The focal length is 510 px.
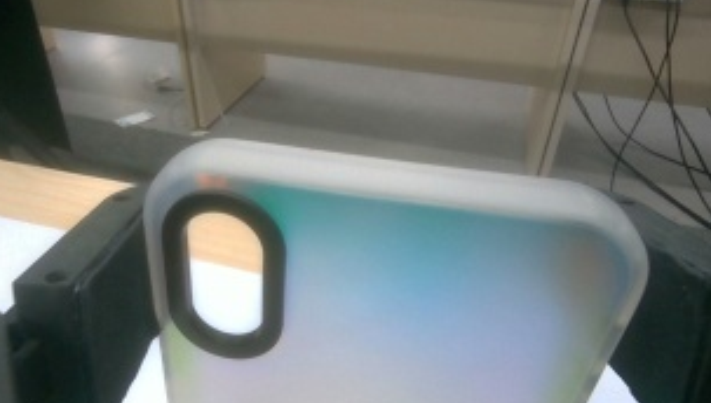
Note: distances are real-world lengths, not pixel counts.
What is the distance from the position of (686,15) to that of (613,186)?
1.880 ft

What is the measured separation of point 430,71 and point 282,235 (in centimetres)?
154.6

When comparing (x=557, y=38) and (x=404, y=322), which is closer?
(x=404, y=322)

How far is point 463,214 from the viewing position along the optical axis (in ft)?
0.23

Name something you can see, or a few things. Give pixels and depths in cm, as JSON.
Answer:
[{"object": "translucent phone case", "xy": [407, 324], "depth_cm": 8.1}]

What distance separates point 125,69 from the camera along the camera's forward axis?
2314 mm

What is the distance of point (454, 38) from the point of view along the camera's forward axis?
4.817ft

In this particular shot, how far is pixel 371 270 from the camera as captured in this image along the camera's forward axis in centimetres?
7.6

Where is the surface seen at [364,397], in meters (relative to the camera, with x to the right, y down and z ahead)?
(0.001, 0.033, 0.089)

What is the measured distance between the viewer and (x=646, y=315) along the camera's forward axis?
0.284ft

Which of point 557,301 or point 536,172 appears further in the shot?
point 536,172

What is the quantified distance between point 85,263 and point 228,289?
0.30m

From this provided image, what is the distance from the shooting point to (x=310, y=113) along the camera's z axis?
2.02 meters

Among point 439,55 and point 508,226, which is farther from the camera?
point 439,55

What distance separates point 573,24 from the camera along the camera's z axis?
53.05 inches

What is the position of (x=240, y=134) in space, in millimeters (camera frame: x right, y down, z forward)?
(-427, -248, 1858)

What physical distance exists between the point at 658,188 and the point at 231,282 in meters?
1.65

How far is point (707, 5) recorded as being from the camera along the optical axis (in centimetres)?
125.8
